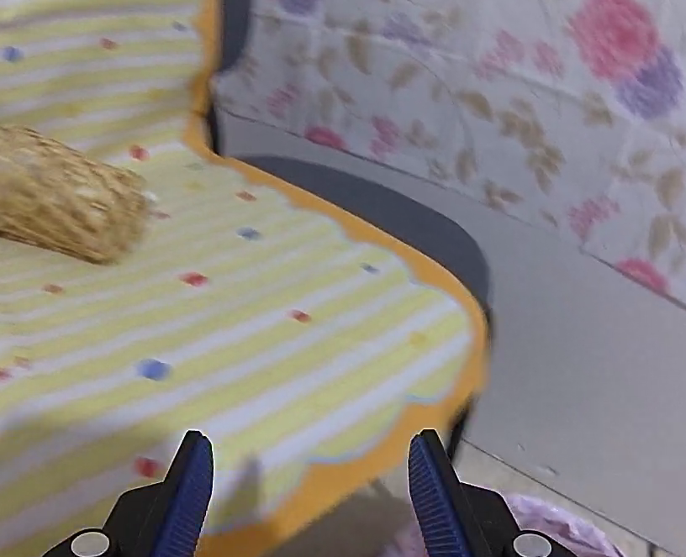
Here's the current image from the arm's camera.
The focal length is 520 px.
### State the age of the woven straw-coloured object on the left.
Can't tell from the photo

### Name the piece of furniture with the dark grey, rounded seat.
A chair

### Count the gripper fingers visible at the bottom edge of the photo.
Two

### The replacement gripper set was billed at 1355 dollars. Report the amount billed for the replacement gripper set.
1355 dollars

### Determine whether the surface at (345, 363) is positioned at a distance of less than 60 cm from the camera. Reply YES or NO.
YES

